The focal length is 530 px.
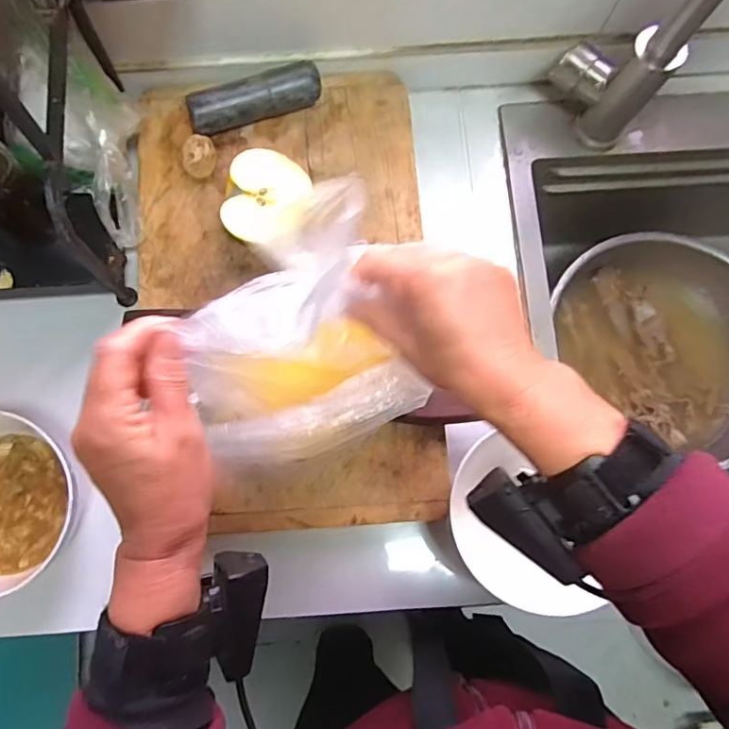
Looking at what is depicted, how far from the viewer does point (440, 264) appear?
29.1 cm

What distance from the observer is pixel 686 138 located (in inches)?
26.29

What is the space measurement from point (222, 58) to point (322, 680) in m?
1.080

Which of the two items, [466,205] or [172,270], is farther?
[466,205]

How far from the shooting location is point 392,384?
1.157ft

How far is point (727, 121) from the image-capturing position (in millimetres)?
655

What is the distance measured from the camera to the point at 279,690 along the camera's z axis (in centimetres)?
114.8

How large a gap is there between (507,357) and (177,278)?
0.356 m

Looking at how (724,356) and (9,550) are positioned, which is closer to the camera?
(9,550)

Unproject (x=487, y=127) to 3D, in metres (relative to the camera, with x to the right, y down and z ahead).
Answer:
(0.131, -0.257, 0.615)

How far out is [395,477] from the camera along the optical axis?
0.484 metres

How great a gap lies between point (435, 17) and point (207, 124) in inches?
9.88

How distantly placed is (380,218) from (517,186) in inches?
6.37

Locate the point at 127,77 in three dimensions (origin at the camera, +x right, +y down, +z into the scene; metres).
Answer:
(-0.248, -0.298, 0.550)

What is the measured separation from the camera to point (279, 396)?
0.369 meters

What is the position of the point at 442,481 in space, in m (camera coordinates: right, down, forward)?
(0.069, 0.108, 0.492)

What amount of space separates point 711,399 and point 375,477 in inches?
19.76

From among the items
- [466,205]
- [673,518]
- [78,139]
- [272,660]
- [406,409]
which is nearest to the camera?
[673,518]

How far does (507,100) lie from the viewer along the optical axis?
2.042ft

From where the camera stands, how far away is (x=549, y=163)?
64.2 cm

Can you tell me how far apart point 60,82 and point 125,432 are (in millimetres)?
317

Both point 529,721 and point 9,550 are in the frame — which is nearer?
point 529,721

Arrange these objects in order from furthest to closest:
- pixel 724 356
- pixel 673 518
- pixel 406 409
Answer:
1. pixel 724 356
2. pixel 406 409
3. pixel 673 518
